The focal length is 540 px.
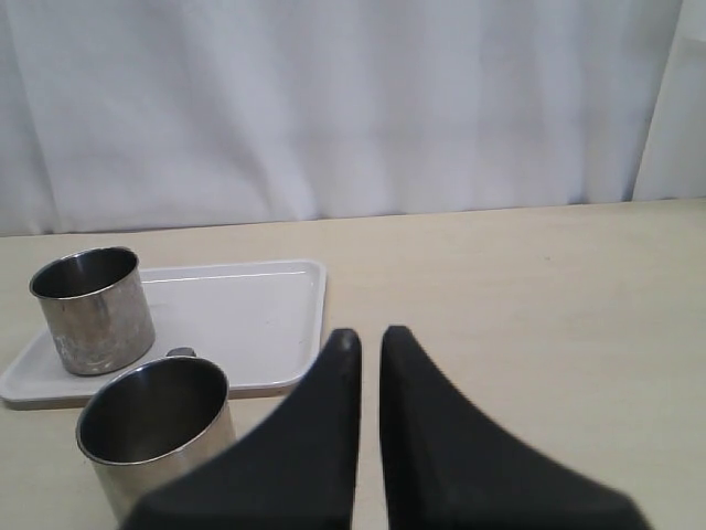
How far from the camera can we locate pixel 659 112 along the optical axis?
2.164ft

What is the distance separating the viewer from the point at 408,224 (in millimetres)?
712

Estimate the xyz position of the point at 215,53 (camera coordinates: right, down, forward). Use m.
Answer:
(-0.157, -0.218, 0.630)

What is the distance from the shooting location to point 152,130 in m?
0.680

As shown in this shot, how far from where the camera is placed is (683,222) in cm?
66.6

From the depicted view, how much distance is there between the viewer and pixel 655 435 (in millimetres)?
378

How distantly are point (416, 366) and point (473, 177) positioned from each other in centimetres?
63.8

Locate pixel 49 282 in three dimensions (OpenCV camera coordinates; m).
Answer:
(-0.264, 0.034, 0.478)

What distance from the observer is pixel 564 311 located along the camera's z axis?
1.691ft

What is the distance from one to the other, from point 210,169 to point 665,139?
573 millimetres

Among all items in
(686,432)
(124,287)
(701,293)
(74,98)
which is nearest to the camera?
(686,432)

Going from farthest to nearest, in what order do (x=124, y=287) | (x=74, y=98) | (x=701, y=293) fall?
(x=74, y=98), (x=701, y=293), (x=124, y=287)

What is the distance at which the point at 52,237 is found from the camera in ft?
2.459

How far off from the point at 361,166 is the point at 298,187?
8.8 cm

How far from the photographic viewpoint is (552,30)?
2.011 feet

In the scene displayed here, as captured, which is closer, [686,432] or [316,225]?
[686,432]

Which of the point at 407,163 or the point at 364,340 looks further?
the point at 407,163

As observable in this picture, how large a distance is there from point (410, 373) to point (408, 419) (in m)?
0.015

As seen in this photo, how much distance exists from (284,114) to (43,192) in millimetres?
342

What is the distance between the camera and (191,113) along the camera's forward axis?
66.7 centimetres

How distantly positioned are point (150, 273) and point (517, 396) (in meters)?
0.417

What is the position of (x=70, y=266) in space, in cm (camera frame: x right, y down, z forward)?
(-25.5, 2.1, 49.5)

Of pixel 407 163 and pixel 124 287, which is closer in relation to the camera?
pixel 124 287
